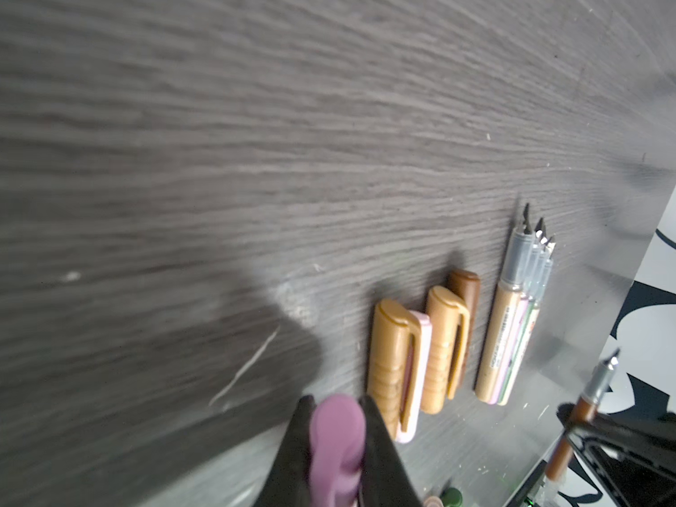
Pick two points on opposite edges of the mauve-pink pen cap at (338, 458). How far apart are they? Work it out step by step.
True size ≈ 1.2 cm
Opposite edges: (310, 458), (363, 459)
Apparent size = √((363 - 310)² + (459 - 458)²) = 53 px
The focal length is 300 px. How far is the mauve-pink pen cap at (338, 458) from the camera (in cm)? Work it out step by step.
Depth = focal length · true size / apparent size = 300 · 1.2 / 53 = 6.8 cm
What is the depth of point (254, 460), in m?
0.095
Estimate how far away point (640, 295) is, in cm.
55.0
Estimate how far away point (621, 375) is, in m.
0.585
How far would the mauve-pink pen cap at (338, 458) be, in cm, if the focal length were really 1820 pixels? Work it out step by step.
Depth = focal length · true size / apparent size = 1820 · 1.2 / 53 = 41.2 cm
